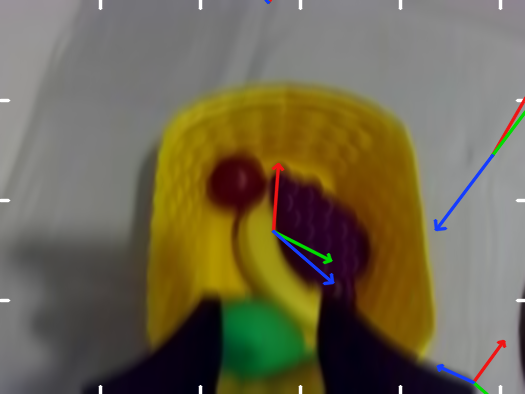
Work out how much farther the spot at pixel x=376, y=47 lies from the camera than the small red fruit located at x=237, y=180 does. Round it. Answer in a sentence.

The spot at pixel x=376, y=47 is farther by 12cm.

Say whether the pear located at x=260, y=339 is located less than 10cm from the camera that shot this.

No.

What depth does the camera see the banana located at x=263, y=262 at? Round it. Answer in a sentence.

Its depth is about 34cm.

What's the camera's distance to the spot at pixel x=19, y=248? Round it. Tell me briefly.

Approximately 38cm.

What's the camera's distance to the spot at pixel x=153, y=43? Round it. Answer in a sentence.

I'd estimate 47cm.

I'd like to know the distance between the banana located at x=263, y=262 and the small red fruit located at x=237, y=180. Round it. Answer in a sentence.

I'd say 8cm.

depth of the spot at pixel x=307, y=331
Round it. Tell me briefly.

Estimated at 32cm.

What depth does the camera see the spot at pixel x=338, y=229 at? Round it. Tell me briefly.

34cm from the camera.

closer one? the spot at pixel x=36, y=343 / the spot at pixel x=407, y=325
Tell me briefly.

Should be the spot at pixel x=407, y=325.

